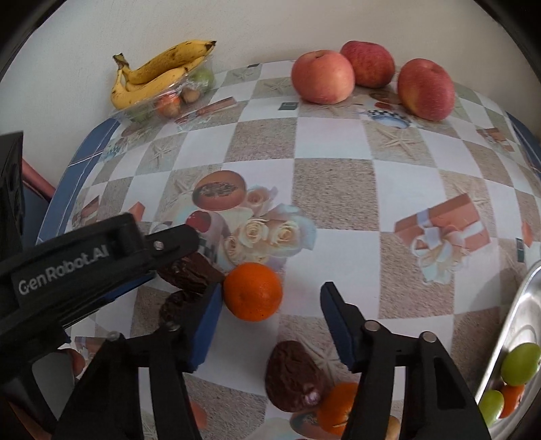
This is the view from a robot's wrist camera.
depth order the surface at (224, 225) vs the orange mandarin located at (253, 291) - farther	The surface at (224, 225)
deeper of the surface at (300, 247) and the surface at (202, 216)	The surface at (202, 216)
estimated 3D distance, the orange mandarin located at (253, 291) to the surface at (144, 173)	198 millimeters
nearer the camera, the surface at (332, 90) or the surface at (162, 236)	The surface at (162, 236)
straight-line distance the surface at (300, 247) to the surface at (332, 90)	159 millimeters
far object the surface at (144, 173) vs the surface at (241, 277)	The surface at (144, 173)
